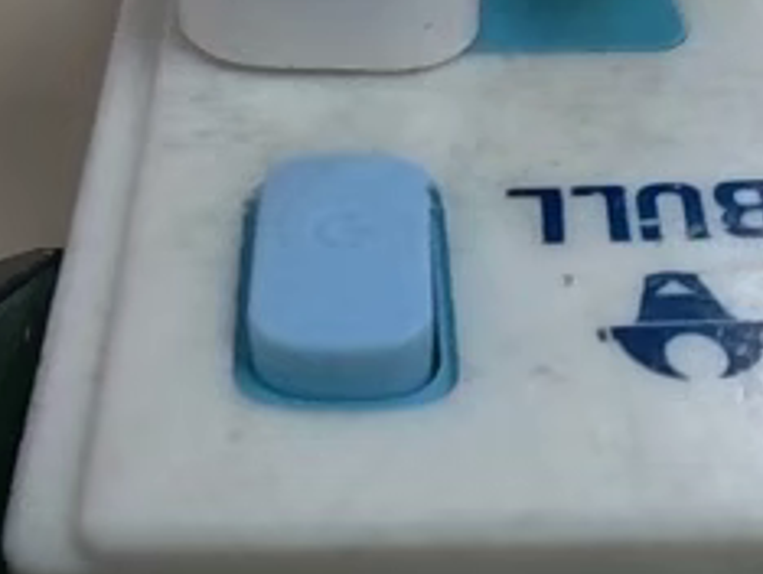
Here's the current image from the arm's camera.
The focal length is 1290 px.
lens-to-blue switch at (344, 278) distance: 7.7 cm
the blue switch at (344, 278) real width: 1.2 cm
